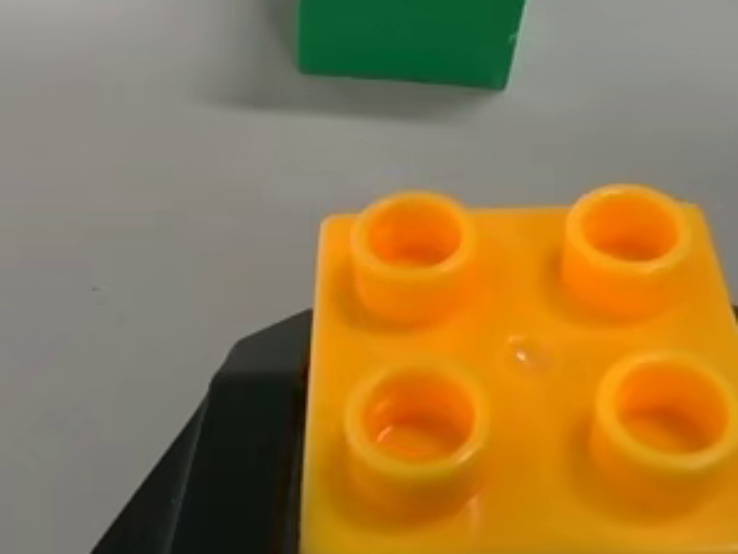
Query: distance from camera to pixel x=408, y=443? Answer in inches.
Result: 2.7 inches
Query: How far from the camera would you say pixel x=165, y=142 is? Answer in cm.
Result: 13.4 centimeters
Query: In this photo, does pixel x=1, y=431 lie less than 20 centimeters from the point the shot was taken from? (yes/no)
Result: Yes
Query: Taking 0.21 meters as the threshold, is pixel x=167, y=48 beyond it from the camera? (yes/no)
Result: No
